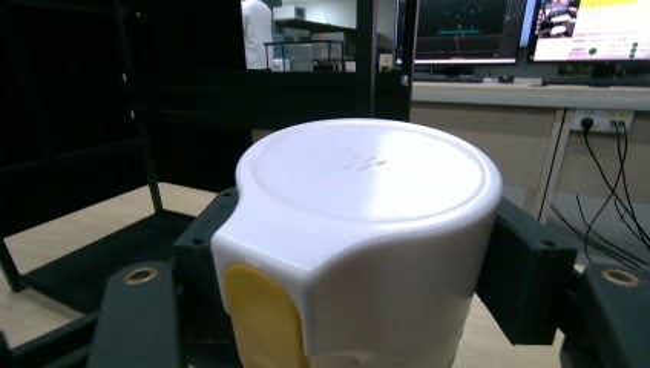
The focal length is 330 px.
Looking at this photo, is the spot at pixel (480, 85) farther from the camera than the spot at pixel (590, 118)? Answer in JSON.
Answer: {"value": true}
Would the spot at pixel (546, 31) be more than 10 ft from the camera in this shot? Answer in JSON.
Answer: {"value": false}
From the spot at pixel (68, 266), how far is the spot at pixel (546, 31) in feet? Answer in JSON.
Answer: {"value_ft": 6.6}
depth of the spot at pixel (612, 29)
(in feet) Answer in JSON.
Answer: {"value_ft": 4.8}
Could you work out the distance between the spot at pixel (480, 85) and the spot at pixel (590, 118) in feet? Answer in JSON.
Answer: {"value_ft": 1.2}
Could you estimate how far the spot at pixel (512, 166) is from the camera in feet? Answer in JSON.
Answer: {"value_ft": 4.2}
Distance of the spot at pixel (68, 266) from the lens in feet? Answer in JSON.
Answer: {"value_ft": 1.1}
